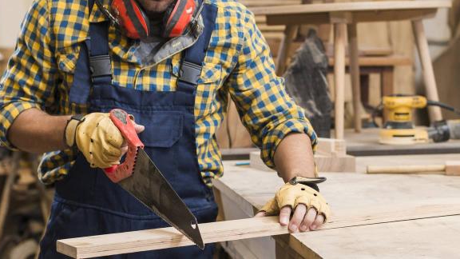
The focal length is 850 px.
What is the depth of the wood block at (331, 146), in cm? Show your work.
Endpoints: (316, 145), (346, 148)
Physical size: about 10.8 cm
Size in pixels = sqrt((346 - 316)^2 + (148 - 145)^2) = 30 px
Depth = focal length * physical size / size in pixels = 850 * 10.8 / 30 = 306.0 cm
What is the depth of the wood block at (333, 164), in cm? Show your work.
Endpoints: (315, 163), (356, 163)
Physical size: about 14.0 cm
Size in pixels = 356 - 315 = 41 px
Depth = focal length * physical size / size in pixels = 850 * 14.0 / 41 = 290.2 cm
